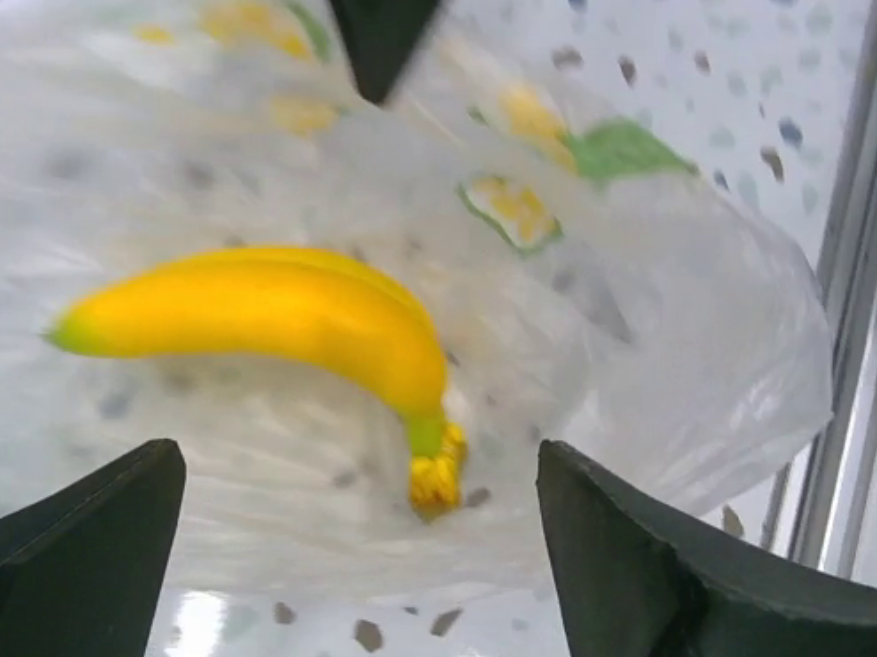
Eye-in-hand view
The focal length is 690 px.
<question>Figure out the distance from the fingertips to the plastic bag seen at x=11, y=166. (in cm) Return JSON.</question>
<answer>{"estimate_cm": 31.1}</answer>
